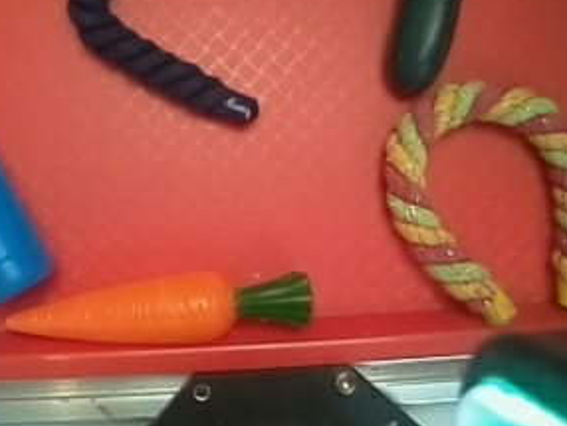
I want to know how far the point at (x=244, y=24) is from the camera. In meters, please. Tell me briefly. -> The distance from the camera to the point at (x=244, y=24) is 0.270 meters.
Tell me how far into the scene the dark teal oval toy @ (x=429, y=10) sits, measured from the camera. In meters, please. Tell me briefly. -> Along the camera's viewing axis, the dark teal oval toy @ (x=429, y=10) is 0.259 meters out.
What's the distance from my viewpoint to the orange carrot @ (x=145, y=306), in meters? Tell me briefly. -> The estimated depth of the orange carrot @ (x=145, y=306) from the camera is 0.247 meters.
